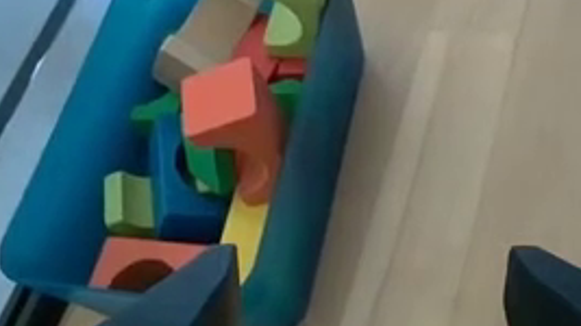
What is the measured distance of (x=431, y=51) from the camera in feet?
1.182

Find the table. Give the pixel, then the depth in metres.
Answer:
(547, 90), 0.324 metres

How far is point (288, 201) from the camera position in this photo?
284 mm

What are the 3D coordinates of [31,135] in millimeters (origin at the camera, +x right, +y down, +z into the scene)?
(-667, -70, 1813)

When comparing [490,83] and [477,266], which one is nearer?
[477,266]

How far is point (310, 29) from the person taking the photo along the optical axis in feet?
1.039

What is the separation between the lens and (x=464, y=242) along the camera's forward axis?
0.987ft

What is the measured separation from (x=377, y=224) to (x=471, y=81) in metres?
0.086

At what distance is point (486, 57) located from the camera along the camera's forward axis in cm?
34.6

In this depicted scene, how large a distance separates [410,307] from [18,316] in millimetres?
191

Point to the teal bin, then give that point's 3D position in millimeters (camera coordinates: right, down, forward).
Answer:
(329,135), at (18, -13, 328)

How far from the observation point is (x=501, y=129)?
12.68 inches

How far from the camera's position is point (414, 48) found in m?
0.365

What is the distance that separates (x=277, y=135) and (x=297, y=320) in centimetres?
8.5

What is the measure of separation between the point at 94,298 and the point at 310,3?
15.3 cm

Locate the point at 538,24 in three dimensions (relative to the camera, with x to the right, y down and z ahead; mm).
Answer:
(122, -68, 345)

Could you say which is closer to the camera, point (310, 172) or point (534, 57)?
point (310, 172)

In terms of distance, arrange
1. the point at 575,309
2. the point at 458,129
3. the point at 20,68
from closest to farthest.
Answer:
1. the point at 575,309
2. the point at 458,129
3. the point at 20,68

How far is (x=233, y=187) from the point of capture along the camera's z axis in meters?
0.313
